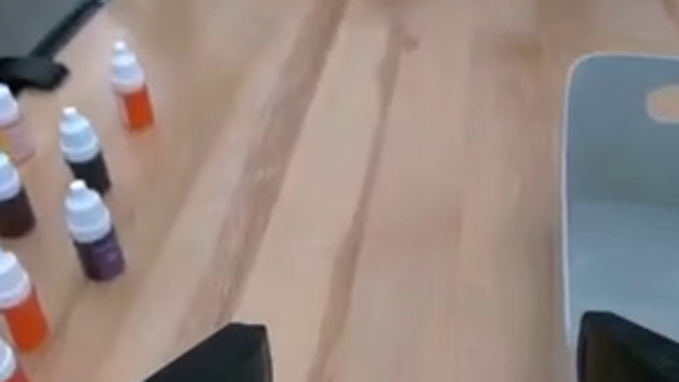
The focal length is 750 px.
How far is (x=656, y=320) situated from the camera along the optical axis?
309 millimetres

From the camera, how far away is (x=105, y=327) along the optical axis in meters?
0.319

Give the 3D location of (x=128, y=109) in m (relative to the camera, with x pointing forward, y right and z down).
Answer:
(0.431, -0.120, -0.046)

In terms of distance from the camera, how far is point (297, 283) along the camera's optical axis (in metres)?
0.336

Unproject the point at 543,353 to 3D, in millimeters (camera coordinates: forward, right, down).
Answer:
(300, 83, 66)

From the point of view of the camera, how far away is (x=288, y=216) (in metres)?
0.373

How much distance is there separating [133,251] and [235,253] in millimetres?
49

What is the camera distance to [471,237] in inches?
14.09

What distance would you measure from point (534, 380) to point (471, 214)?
10.3 cm

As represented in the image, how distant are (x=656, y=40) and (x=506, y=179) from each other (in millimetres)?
202

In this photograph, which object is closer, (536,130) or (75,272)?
(75,272)

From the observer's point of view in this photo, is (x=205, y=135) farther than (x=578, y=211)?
Yes

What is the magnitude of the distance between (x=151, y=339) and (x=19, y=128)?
0.545 feet

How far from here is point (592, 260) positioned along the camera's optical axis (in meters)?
0.338

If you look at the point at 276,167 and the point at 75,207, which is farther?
the point at 276,167

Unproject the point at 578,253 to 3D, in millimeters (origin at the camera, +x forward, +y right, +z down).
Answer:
(341, 110, 29)

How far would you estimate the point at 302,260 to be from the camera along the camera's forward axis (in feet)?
1.143

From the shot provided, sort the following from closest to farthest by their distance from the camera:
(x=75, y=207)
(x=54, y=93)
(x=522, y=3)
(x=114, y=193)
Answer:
(x=75, y=207), (x=114, y=193), (x=54, y=93), (x=522, y=3)

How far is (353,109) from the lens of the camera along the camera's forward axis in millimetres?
449

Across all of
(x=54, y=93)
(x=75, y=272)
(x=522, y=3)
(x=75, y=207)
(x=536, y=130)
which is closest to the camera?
(x=75, y=207)

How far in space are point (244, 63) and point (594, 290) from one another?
278 mm

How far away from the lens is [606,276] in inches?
13.00

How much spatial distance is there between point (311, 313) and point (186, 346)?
0.177 ft
